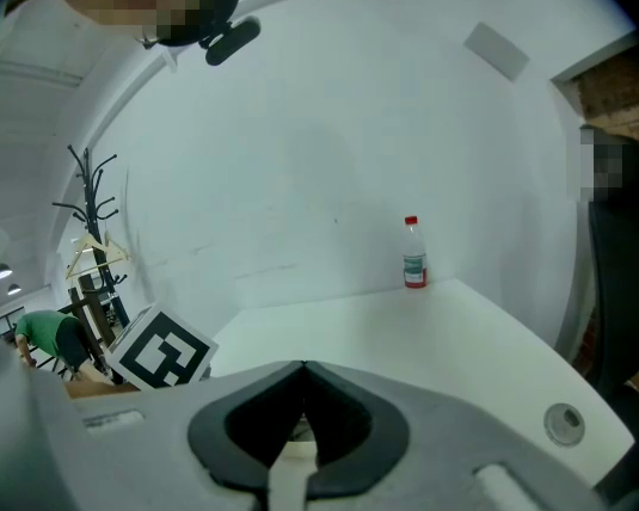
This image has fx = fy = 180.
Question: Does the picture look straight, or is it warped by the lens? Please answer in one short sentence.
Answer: The picture is warped by a wide-angle lens.

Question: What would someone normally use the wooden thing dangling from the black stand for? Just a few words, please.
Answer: Hanging up clothes

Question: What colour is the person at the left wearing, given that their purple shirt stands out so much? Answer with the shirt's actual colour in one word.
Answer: Green

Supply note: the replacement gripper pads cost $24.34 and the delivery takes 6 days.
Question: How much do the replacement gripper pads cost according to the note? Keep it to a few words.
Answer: $24.34

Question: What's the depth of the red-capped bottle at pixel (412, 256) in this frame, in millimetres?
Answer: roughly 458 mm

